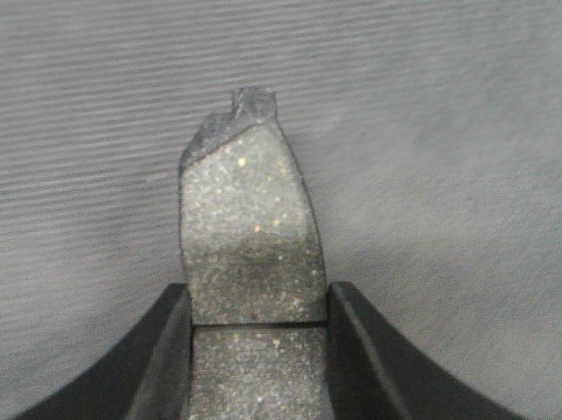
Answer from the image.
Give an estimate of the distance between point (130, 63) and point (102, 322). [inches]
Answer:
3.5 in
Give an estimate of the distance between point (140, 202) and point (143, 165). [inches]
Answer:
0.5 in
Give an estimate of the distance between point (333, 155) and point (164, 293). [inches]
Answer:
3.3 in
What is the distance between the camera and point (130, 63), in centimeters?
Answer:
16.1 cm
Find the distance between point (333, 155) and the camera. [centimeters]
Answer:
17.1 cm
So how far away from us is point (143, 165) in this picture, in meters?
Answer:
0.162 m
